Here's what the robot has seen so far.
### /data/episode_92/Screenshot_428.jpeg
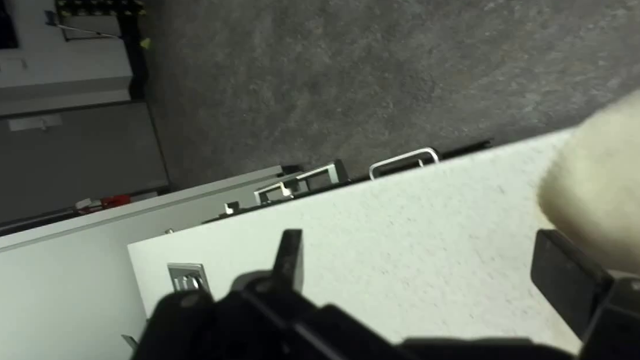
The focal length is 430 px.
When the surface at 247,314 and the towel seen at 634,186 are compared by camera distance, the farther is the towel seen at 634,186.
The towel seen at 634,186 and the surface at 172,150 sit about 470.2 cm from each other.
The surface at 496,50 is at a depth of 119.7 cm.
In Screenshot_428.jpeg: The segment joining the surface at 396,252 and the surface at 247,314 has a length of 21.4 cm.
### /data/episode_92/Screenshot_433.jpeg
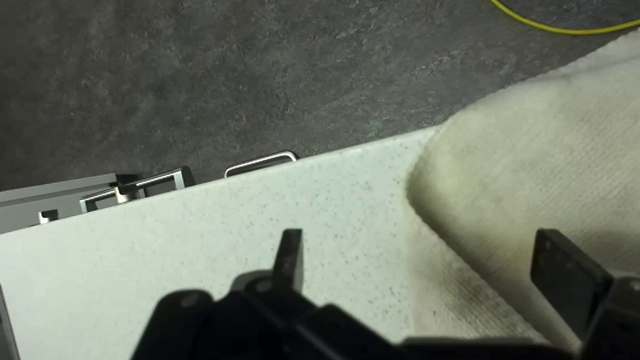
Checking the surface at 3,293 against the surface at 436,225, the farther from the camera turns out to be the surface at 3,293.
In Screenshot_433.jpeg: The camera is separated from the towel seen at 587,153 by 16.3 cm.
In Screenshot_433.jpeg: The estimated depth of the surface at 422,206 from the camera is 20.8 cm.
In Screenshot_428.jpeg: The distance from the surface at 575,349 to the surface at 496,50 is 114.6 cm.
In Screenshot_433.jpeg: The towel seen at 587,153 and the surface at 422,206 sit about 7.4 cm from each other.
